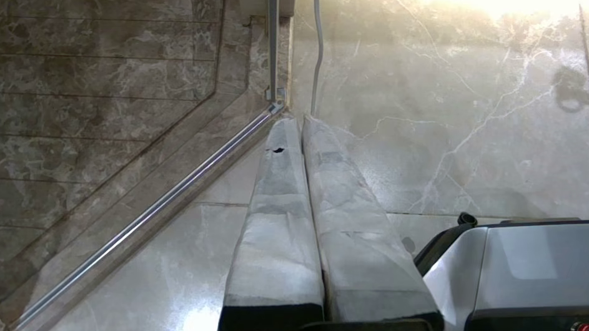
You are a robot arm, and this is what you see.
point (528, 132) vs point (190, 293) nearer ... point (190, 293)
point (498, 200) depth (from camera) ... 28.0 inches
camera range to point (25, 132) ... 25.3 inches
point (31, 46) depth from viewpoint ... 26.7 inches
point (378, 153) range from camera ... 27.9 inches
